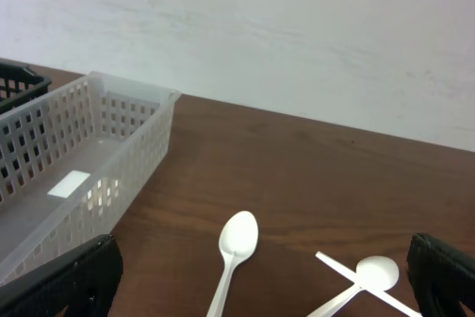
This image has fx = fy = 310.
Q: To get the white utensil at (348, 274) straight ahead of the gripper, up or down in its camera view?
A: Go down.
Q: Report fingertip-to-black basket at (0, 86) range.
A: Looks like 43.5 cm.
Q: How far sideways must you move the gripper to be aligned with the spoon at (238, 237)?
A: It's 2.1 cm to the left.
Q: Does the white utensil at (348, 274) lie left or right of the jaws?
A: Right!
